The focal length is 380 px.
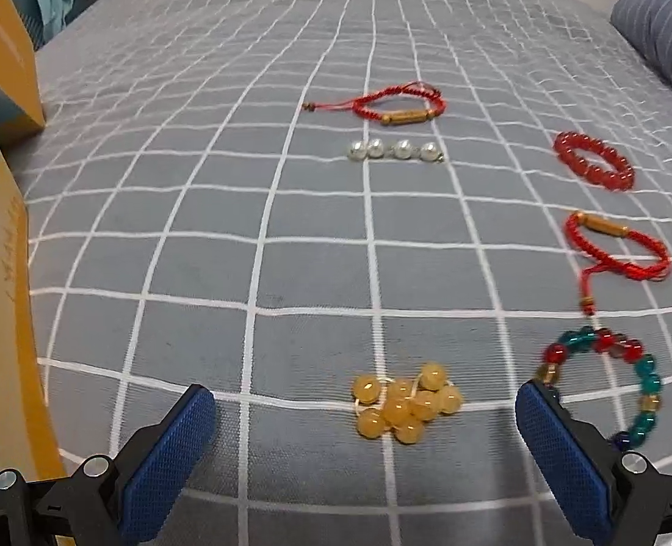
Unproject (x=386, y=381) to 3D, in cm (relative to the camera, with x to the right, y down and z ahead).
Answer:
(1.7, 3.8, 12.7)

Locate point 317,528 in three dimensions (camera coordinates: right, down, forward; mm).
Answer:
(-8, 80, 99)

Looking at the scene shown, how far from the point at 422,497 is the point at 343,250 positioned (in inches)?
4.17

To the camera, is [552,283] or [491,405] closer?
[491,405]

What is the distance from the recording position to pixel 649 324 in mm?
136

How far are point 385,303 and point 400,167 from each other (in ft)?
0.32

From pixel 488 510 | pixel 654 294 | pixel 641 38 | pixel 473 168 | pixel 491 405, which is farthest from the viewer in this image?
pixel 641 38

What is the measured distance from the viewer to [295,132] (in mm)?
237

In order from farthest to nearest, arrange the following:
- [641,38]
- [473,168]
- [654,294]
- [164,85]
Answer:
[641,38]
[164,85]
[473,168]
[654,294]

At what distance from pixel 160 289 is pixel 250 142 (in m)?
0.12

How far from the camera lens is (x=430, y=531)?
0.316ft

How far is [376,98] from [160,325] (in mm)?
225

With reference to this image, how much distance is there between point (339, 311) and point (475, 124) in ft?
0.65

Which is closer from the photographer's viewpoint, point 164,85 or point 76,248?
point 76,248

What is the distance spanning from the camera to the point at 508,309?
0.469ft

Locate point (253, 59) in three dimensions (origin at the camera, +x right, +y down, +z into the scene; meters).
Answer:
(-0.093, -0.232, 0.355)

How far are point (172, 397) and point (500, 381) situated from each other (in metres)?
0.12

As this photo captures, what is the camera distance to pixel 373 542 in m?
0.10

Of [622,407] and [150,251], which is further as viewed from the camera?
[150,251]

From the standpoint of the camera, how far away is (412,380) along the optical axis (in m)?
0.13

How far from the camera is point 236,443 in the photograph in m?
0.12

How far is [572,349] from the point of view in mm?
129

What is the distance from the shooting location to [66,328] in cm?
13.8
